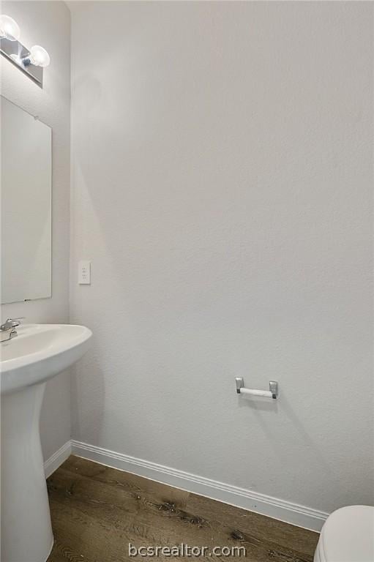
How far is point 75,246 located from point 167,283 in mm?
609

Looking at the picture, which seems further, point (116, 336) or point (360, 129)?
point (116, 336)

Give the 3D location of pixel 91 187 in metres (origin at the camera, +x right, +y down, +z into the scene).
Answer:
(-0.53, -0.51, 1.41)

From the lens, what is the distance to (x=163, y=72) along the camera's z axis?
1243 millimetres

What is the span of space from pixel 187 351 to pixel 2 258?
36.3 inches

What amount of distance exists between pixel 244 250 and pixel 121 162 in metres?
0.79

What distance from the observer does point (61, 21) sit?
1367 millimetres

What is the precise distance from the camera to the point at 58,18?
1.34 meters

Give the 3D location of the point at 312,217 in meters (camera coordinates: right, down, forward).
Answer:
(0.51, -0.26, 1.04)

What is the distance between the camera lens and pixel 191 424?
1259 mm

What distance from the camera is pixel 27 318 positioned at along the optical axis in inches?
48.2

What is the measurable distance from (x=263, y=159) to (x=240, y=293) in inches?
22.9

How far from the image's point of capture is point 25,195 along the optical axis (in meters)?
1.20

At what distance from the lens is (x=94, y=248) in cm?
141

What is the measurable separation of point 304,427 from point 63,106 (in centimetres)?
197

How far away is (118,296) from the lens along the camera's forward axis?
1.37 meters

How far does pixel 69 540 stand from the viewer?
3.39 ft

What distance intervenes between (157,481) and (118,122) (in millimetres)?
1872

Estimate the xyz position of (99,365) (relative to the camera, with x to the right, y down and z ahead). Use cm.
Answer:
(-49, 47, 143)

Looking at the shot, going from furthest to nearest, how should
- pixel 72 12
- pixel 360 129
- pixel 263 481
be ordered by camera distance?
pixel 72 12, pixel 263 481, pixel 360 129

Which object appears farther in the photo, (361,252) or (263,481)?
(263,481)

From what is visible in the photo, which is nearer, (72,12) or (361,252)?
(361,252)

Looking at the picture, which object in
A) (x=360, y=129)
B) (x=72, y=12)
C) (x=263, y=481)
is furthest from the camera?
(x=72, y=12)
